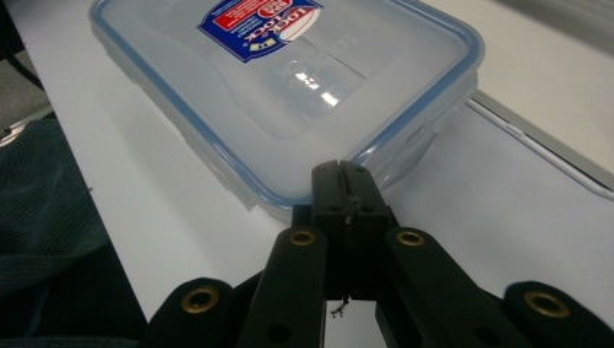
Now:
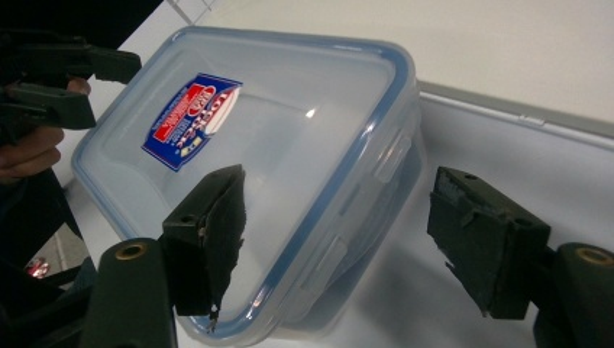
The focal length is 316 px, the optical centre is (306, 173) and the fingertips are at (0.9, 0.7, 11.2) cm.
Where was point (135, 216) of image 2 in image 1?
[185, 91]
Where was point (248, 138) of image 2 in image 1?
[328, 57]
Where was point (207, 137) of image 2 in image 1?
[283, 42]
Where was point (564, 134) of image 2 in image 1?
[536, 149]
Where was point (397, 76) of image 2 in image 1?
[469, 55]
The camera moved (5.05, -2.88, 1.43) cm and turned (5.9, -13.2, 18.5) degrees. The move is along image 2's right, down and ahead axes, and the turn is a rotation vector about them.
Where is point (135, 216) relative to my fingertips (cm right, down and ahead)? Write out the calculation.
Same point in image 1: (185, 91)
Lens distortion: small
With the camera's turn undone = (185, 91) rotated by (-5.9, 13.2, -18.5) degrees = (250, 156)
Disparity in x = 250 - 135 = 115 px
Pixels from centre = 250 - 306 = -56 px
Depth = (focal length * move right - pixels from centre * move ahead) / disparity = (316 * 5.05 - (-56) * 1.43) / 115 = (1595.8 - (-80.08)) / 115 = 1675.88 / 115 = 14.6 cm
Right of the camera = (x - centre x) * depth / focal length = (135 - 306) * 14.6 / 316 = -7.9 cm
Down from the camera = (y - centre y) * depth / focal length = (216 - 173) * 14.6 / 316 = 2.0 cm
Offset = (right, down, depth) - fingertips = (-7.9, 2.0, 14.6) - (0.9, 0.7, 11.2) = (-8.8, 1.3, 3.4) cm
Would closing now pinch that exact spot? no
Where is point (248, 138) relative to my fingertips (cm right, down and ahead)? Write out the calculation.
Same point in image 1: (328, 57)
Lens distortion: small
With the camera's turn undone = (328, 57) rotated by (-5.9, 13.2, -18.5) degrees = (367, 77)
Disparity in x = 367 - 248 = 119 px
Pixels from centre = 367 - 306 = 61 px
Depth = (focal length * move right - pixels from centre * move ahead) / disparity = (316 * 5.05 - 61 * 1.43) / 119 = (1595.8 - 87.23) / 119 = 1508.57 / 119 = 12.7 cm
Right of the camera = (x - centre x) * depth / focal length = (248 - 306) * 12.7 / 316 = -2.3 cm
Down from the camera = (y - centre y) * depth / focal length = (138 - 173) * 12.7 / 316 = -1.4 cm
Offset = (right, down, depth) - fingertips = (-2.3, -1.4, 12.7) - (0.9, 0.7, 11.2) = (-3.2, -2.1, 1.5) cm
Would closing now pinch that exact spot? no
